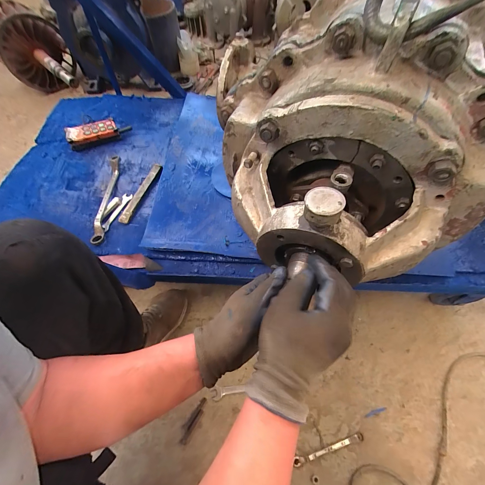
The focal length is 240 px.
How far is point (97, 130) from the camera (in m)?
0.791
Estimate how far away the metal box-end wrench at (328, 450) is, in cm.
61.3
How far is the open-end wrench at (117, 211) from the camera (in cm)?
71.0
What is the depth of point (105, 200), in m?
0.700
